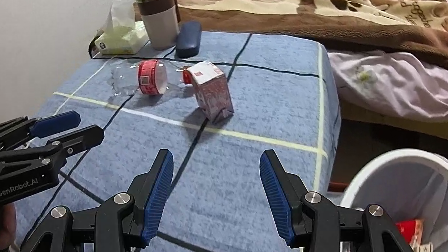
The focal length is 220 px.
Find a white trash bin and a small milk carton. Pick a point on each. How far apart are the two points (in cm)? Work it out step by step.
White trash bin: pixel (388, 186), depth ≈ 22.1 cm
Small milk carton: pixel (210, 82), depth ≈ 27.2 cm
Difference in the image plane ≈ 28.6 cm
Depth difference = 27.2 - 22.1 = 5.1 cm
Total distance = sqrt(difference in the image plane^2 + depth difference^2) = sqrt(28.6^2 + 5.1^2) = 29.1 cm
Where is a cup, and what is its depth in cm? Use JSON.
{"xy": [158, 5], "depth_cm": 44.5}
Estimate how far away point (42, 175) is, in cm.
10.6
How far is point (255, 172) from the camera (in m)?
0.245
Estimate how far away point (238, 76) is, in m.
0.384
